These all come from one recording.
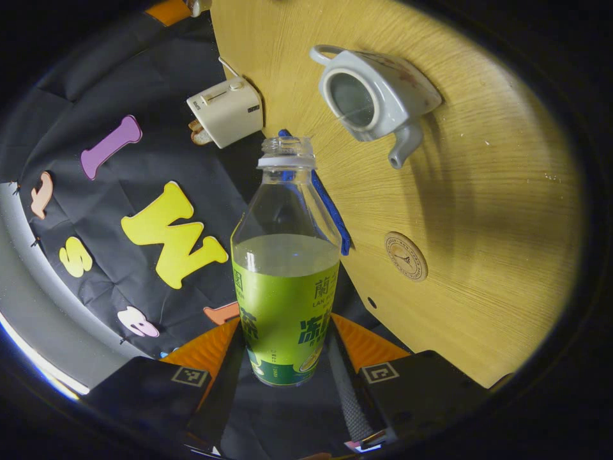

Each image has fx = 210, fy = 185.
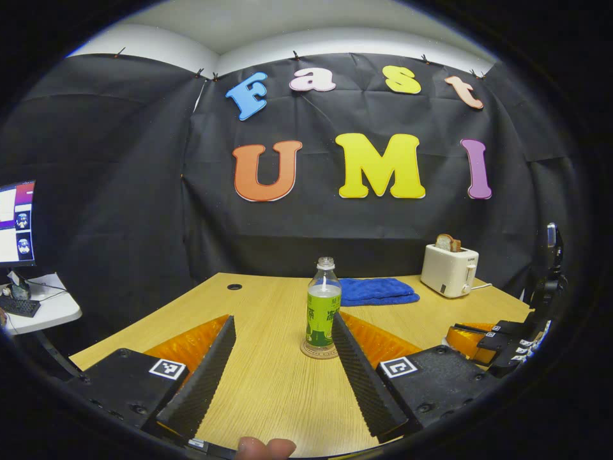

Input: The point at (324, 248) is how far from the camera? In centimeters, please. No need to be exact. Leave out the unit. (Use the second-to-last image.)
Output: 9
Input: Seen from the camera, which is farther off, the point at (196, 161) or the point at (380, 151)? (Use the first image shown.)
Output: point at (196, 161)
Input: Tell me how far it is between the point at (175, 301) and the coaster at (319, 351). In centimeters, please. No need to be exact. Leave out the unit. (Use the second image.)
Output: 43
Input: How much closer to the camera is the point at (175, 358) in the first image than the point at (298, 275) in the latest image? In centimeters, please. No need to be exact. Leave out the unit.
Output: 67
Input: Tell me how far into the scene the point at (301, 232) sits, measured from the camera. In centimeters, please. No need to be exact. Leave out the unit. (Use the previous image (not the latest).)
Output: 9
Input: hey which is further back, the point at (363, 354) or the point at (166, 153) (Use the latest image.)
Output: point at (166, 153)
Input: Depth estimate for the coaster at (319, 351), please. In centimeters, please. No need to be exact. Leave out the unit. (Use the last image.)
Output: 30
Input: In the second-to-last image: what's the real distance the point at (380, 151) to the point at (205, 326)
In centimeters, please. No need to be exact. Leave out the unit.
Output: 86
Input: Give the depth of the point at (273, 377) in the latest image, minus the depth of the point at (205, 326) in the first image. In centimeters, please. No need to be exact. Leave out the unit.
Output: -44
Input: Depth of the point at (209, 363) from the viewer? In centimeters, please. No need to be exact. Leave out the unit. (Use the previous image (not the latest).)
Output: 7
